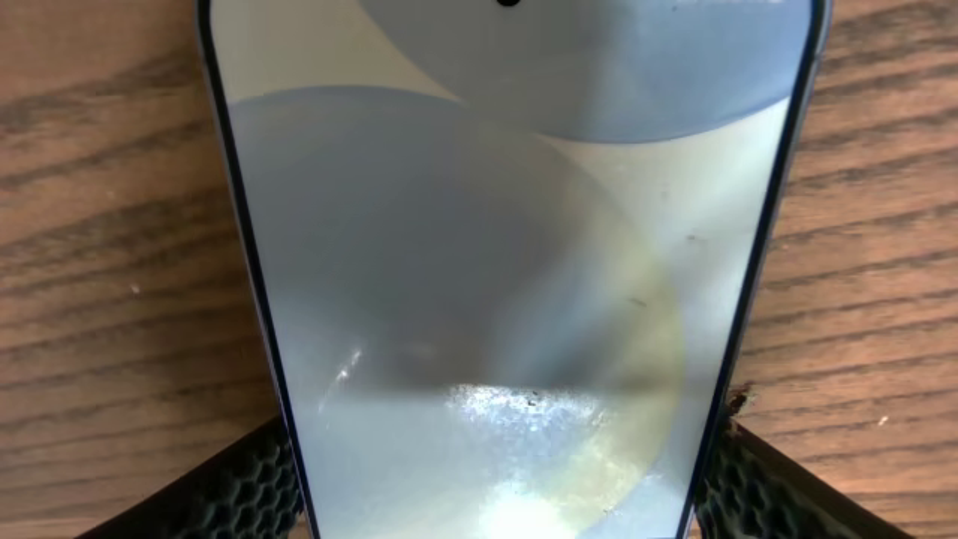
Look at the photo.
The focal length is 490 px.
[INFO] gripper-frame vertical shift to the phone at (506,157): 2.3 inches up
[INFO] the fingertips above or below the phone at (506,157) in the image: below
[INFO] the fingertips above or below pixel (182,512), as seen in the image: above
